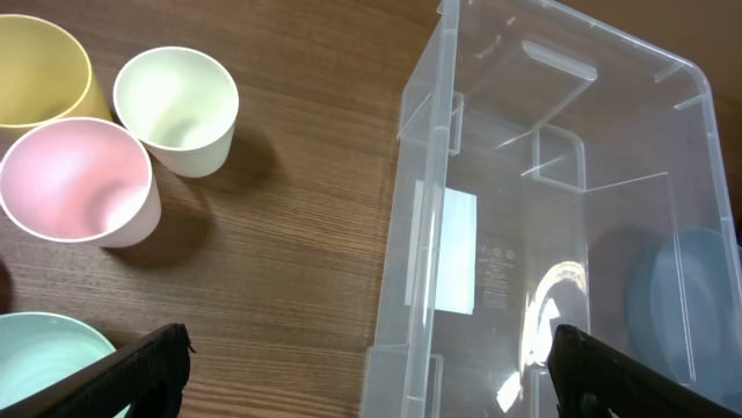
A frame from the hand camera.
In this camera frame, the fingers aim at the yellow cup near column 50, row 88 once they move up.
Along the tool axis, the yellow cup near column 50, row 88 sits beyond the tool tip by 0.22 m.
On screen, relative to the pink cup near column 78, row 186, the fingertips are lower.
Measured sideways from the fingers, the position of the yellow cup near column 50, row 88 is 0.24 m left.
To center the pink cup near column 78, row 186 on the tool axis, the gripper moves 0.21 m left and 0.03 m down.
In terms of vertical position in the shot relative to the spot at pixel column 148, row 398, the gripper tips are further up.
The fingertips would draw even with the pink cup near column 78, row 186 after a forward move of 0.18 m.
